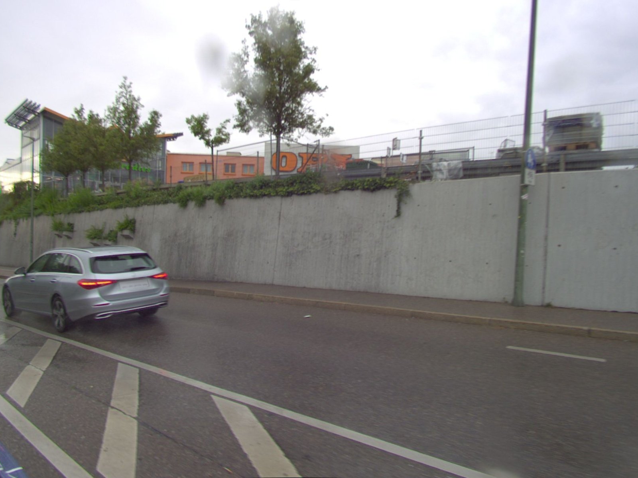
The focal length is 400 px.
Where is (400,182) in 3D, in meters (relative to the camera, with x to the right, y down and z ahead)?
(1.90, -1.29, 9.49)

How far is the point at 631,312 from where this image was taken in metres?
6.94

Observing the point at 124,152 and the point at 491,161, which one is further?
the point at 124,152

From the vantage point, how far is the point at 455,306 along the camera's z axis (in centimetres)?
858

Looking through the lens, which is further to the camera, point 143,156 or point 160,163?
point 160,163

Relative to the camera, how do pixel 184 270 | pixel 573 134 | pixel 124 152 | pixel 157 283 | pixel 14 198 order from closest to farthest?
1. pixel 157 283
2. pixel 184 270
3. pixel 573 134
4. pixel 124 152
5. pixel 14 198

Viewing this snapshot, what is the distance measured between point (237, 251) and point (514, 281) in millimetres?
7914

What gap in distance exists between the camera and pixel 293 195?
11.5m

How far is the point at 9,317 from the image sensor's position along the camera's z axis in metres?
8.04

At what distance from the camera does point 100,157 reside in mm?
23243

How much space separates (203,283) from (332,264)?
448 centimetres

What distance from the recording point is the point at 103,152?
23477 millimetres

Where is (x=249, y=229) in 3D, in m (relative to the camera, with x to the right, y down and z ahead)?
(-2.20, -0.29, 12.36)

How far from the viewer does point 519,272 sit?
7.75 metres

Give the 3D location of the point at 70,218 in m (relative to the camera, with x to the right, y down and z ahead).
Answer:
(-13.79, -1.10, 21.29)

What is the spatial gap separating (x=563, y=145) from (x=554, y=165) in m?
0.77

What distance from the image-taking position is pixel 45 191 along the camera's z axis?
26231mm

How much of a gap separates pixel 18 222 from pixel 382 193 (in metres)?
30.3

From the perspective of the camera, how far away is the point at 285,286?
11.1 m

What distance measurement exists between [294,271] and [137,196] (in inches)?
389

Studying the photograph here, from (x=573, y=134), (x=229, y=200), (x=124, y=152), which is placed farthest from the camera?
(x=124, y=152)

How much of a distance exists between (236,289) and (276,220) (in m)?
2.50

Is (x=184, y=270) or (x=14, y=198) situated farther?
(x=14, y=198)
